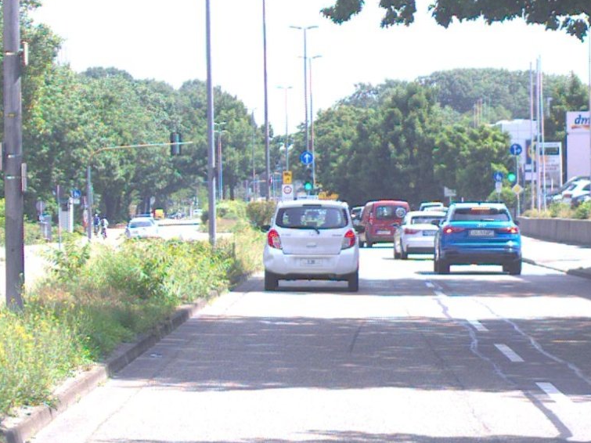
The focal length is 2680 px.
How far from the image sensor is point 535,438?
1825cm

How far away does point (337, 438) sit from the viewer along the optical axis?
18.0 m

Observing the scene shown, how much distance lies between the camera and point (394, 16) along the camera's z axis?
4901cm

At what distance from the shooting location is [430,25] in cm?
4943

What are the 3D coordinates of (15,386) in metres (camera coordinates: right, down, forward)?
(-1.78, 1.04, 17.09)

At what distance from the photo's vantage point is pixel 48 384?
17519mm

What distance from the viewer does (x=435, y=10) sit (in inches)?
1952

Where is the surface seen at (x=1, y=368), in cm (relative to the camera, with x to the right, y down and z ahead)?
(-199, 99, 1816)

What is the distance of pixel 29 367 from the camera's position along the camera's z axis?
1792cm

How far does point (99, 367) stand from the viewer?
21295 mm

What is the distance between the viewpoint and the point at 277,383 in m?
23.3
